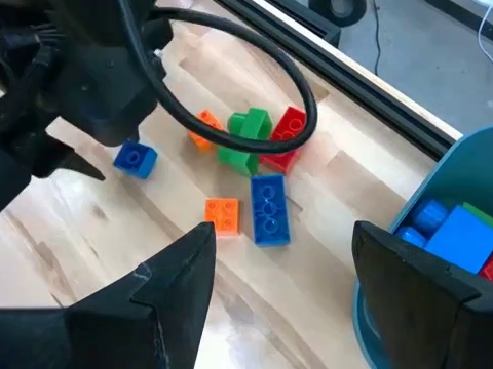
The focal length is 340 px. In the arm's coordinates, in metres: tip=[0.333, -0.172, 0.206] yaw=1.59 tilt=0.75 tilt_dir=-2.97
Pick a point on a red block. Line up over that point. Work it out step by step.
Red block: pixel (278, 162)
Where the gripper would land: (303, 286)
Offset right in the picture ~ -0.019 m
Offset up in the picture ~ 0.116 m
Picture right, in the arm's axes = (cos(yaw), sin(yaw)) = (cos(1.59), sin(1.59)) = (-0.019, 1.000)
Picture up, in the arm's axes = (-sin(yaw), cos(yaw)) = (-1.000, -0.019)
Move = offset right * picture right + offset up * picture up = -0.019 * (-0.019, 1.000) + 0.116 * (-1.000, -0.019) = (-0.116, -0.021) m
New position = tip + move = (0.333, -0.172) + (-0.116, -0.021) = (0.217, -0.193) m
Distance to move = sqrt((-0.116)**2 + (-0.021)**2) = 0.118 m
Lined up before moving (within 0.02 m)? 0.118 >= 0.02, so no
